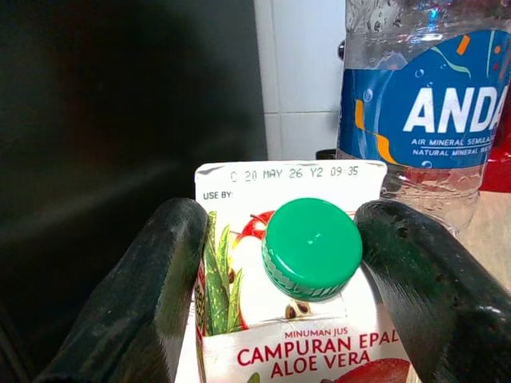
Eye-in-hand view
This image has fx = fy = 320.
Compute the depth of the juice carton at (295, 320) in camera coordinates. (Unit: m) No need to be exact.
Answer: Roughly 0.09 meters from the viewpoint.
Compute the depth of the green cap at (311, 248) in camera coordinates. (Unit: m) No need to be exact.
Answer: Roughly 0.09 meters from the viewpoint.
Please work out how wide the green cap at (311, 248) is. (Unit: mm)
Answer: I'd say 27 millimeters.
